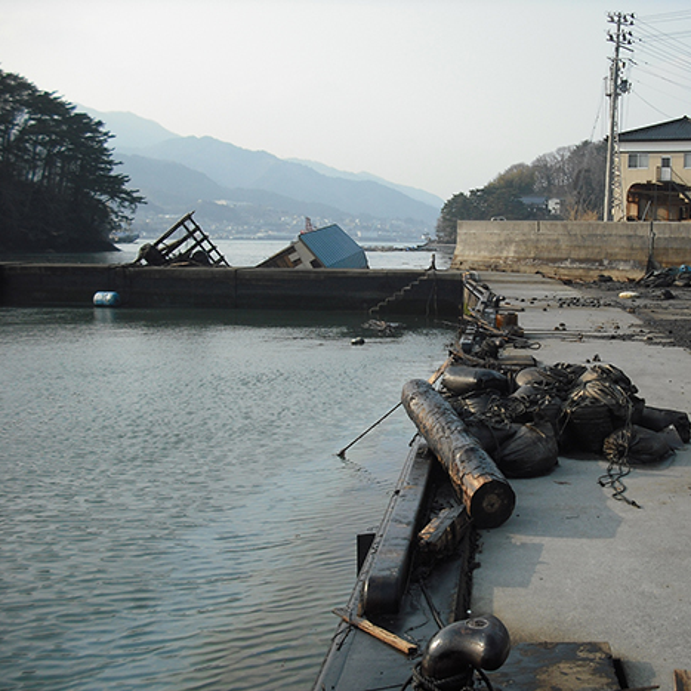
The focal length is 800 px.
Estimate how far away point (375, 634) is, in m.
3.240
